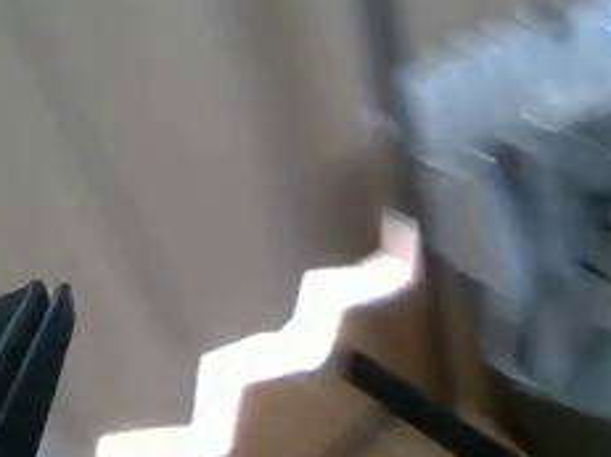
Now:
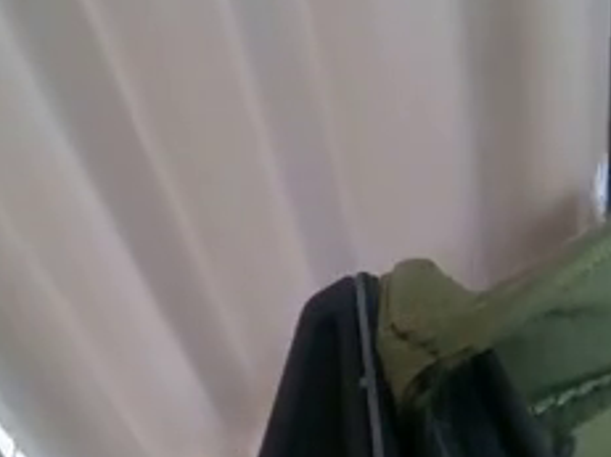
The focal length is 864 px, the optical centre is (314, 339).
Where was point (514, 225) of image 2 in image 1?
[309, 185]
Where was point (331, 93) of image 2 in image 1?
[92, 70]
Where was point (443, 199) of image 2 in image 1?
[231, 166]
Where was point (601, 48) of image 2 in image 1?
out of view
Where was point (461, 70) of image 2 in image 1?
[221, 29]
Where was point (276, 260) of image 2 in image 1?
[68, 253]
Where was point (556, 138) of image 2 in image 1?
[332, 91]
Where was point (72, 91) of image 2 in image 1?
out of view
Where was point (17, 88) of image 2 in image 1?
out of view
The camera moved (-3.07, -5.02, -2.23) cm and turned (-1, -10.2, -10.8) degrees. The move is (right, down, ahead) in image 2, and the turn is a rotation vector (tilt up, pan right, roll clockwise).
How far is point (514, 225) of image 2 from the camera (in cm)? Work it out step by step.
In image 1: (309, 185)
Lens distortion: small
Corrected for the turn = (309, 185) rotated by (1, 10.2, 10.8) degrees = (495, 183)
Disparity in y = 183 - 225 = -42 px
Pixels from centre = 183 - 339 = -156 px
Depth = (focal length · move down - pixels from centre · move ahead) / disparity = (864 · (-5.02) - (-156) · (-2.23)) / (-42) = (-4337.28 - 347.88) / (-42) = -4685.16 / (-42) = 111.6 cm
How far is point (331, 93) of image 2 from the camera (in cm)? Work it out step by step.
In image 1: (92, 70)
Lens distortion: small
Corrected for the turn = (92, 70) rotated by (1, 10.2, 10.8) degrees = (303, 38)
Disparity in y = 38 - 93 = -55 px
Pixels from centre = 38 - 339 = -301 px
Depth = (focal length · move down - pixels from centre · move ahead) / disparity = (864 · (-5.02) - (-301) · (-2.23)) / (-55) = (-4337.28 - 671.23) / (-55) = -5008.51 / (-55) = 91.1 cm
